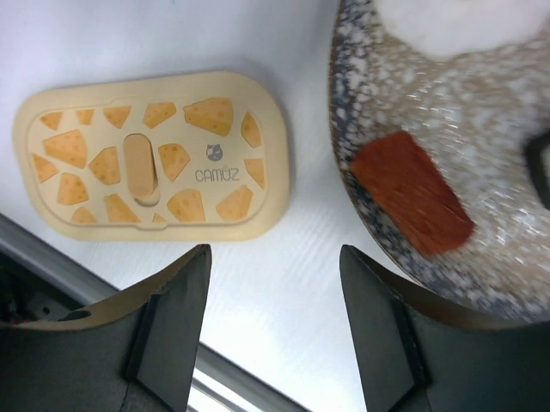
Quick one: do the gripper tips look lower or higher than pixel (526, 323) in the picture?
higher
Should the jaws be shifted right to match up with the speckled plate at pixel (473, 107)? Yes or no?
yes
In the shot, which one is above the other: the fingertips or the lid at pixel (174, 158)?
the lid at pixel (174, 158)
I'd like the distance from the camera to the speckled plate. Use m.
0.169 m
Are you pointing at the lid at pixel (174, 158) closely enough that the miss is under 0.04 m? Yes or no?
no
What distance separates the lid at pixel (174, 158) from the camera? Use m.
0.206 m
